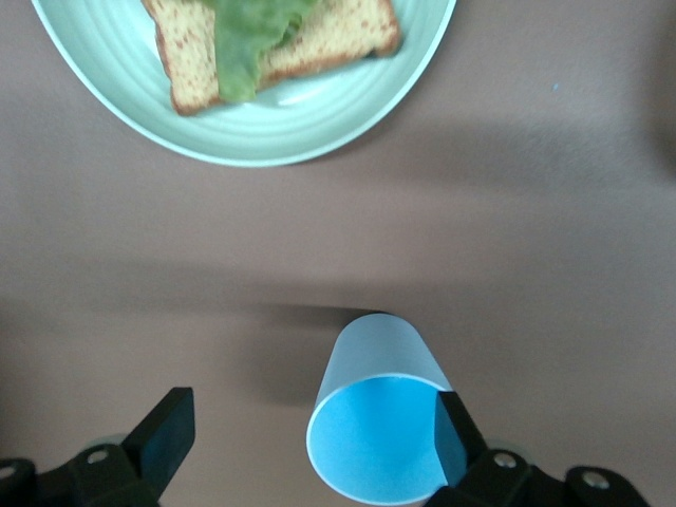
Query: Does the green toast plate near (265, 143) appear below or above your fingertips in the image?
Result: Above
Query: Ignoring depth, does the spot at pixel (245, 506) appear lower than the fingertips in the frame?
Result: Yes
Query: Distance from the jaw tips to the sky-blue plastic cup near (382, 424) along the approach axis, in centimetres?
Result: Roughly 8.0 cm
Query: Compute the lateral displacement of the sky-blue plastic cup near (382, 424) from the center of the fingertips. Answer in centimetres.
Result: Right: 3.5 cm
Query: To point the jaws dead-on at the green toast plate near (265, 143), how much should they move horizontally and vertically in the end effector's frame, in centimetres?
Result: Left: 3.0 cm; up: 11.8 cm
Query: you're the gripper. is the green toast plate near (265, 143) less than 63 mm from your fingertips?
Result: No
